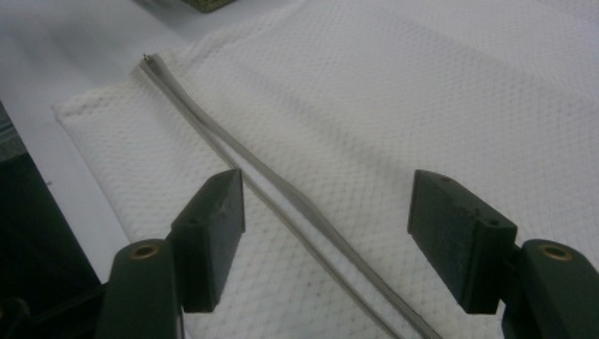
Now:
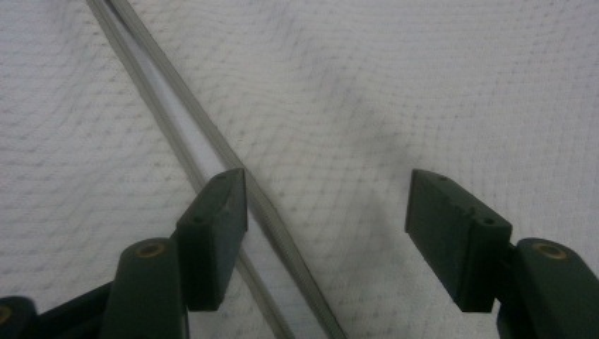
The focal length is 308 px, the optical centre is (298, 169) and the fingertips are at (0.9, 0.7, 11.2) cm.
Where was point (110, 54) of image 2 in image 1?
[198, 137]
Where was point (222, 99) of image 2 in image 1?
[266, 147]
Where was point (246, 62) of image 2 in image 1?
[275, 127]
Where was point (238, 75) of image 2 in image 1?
[271, 135]
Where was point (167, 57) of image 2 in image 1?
[228, 133]
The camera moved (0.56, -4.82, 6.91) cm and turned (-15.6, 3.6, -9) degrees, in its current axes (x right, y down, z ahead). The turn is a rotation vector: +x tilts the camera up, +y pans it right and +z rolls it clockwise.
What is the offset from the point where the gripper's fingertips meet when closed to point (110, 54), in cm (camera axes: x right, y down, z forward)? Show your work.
In image 1: (198, 137)
Lens distortion: small
With the camera's turn undone = (198, 137) rotated by (15.6, -3.6, 9) degrees = (181, 27)
Parallax in x = 181 - 110 = 71 px
Pixels from centre = 181 - 298 = -117 px
Depth = (focal length × move right - pixels from centre × move ahead) / parallax = (308 × 0.56 - (-117) × 6.91) / 71 = (172.48 - (-808.47)) / 71 = 980.95 / 71 = 13.8 cm
Right of the camera = (x - centre x) × depth / focal length = (110 - 298) × 13.8 / 308 = -8.4 cm
Down from the camera = (y - centre y) × depth / focal length = (54 - 169) × 13.8 / 308 = -5.2 cm
From the fingertips = (right, down, depth) - fingertips = (-8.4, -5.2, 13.8) - (0.9, 0.7, 11.2) = (-9.3, -5.9, 2.6) cm
Would the fingertips close on that exact spot? no
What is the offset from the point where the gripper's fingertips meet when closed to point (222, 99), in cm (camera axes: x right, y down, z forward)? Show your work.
In image 1: (266, 147)
Lens distortion: small
With the camera's turn undone = (266, 147) rotated by (15.6, -3.6, 9) degrees = (255, 52)
Parallax in y = 52 - 99 = -47 px
Pixels from centre = 52 - 169 = -117 px
Depth = (focal length × move down - pixels from centre × move ahead) / parallax = (308 × (-4.82) - (-117) × 6.91) / (-47) = (-1484.56 - (-808.47)) / (-47) = -676.09 / (-47) = 14.4 cm
Right of the camera = (x - centre x) × depth / focal length = (222 - 298) × 14.4 / 308 = -3.6 cm
Down from the camera = (y - centre y) × depth / focal length = (99 - 169) × 14.4 / 308 = -3.3 cm
From the fingertips = (right, down, depth) - fingertips = (-3.6, -3.3, 14.4) - (0.9, 0.7, 11.2) = (-4.5, -4.0, 3.2) cm
Would the fingertips close on that exact spot? no
